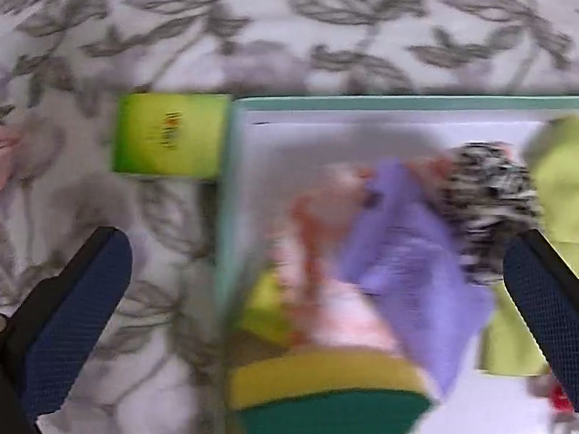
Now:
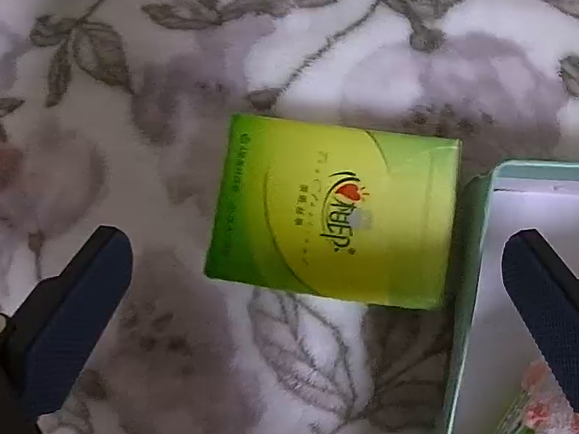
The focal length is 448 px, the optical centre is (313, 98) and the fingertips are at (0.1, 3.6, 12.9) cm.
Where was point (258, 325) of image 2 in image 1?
[143, 206]
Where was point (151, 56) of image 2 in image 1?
[86, 73]
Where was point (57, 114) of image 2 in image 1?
[36, 111]
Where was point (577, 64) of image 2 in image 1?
[323, 49]
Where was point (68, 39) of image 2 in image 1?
[39, 68]
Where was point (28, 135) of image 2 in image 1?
[19, 124]
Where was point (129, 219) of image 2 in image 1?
[79, 159]
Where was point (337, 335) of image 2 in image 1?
[183, 207]
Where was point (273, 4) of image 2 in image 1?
[149, 38]
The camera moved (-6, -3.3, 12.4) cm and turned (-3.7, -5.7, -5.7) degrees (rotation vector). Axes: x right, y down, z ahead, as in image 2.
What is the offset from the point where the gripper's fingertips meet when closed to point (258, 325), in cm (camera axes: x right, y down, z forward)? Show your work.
Match in image 1: (143, 206)
Lens distortion: large, but it mostly cancels out here
With the camera's turn undone = (143, 206) rotated by (3.7, 5.7, 5.7) degrees = (186, 158)
Disparity in y = 158 - 325 = -167 px
Pixels from centre = 158 - 98 = 60 px
Depth = (focal length × move down - pixels from centre × move ahead) / disparity = (448 × (-3.3) - 60 × 12.4) / (-167) = (-1478.4 - 744) / (-167) = -2222.4 / (-167) = 13.3 cm
Right of the camera ≈ -1.8 cm
Down from the camera ≈ 7.4 cm
Offset = (right, down, depth) - fingertips = (-1.8, 7.4, 13.3) - (0.1, 3.6, 12.9) = (-1.9, 3.8, 0.4) cm
Between the fingers? no
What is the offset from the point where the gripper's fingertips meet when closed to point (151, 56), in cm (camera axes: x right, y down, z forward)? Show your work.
Match in image 1: (86, 73)
Lens distortion: too large to triangulate
Estimated depth ≈ 15.8 cm
Right of the camera ≈ -6.0 cm
Down from the camera ≈ -1.6 cm
Offset = (right, down, depth) - fingertips = (-6.0, -1.6, 15.8) - (0.1, 3.6, 12.9) = (-6.1, -5.2, 2.9) cm
Between the fingers? no
